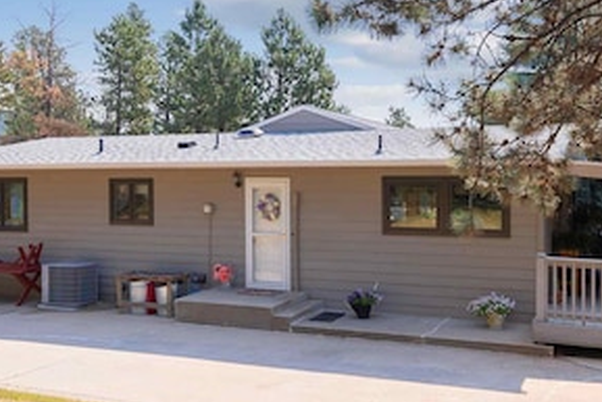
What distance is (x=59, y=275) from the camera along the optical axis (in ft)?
35.1

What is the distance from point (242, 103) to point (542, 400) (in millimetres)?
23017

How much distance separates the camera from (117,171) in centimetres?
1109

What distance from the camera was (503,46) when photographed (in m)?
4.24

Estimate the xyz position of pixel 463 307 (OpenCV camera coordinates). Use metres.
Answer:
(2.16, 1.41, 8.78)

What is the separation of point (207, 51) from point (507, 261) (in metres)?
21.0

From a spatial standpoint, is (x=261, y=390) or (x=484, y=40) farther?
(x=261, y=390)

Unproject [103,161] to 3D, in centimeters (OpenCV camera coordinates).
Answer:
(-300, -59, 1070)

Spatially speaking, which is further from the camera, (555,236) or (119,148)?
(119,148)

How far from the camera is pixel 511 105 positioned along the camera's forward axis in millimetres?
4642

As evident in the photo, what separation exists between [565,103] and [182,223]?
730cm

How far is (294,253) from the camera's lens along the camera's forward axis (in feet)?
32.3

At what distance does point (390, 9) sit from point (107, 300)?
27.6ft

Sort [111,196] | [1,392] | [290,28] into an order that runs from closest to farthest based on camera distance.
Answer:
[1,392] → [111,196] → [290,28]

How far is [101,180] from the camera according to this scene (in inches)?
446

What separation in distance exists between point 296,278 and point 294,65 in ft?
68.2

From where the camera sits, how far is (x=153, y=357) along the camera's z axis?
288 inches

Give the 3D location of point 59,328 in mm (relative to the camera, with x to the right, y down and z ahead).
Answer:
(-3122, 1669, 9051)

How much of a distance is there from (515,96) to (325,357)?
3780 mm

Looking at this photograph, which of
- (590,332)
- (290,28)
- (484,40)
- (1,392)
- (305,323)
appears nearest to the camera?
(484,40)

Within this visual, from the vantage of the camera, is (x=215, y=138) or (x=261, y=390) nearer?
(x=261, y=390)

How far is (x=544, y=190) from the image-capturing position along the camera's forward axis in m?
5.07

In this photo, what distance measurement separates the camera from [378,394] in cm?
584
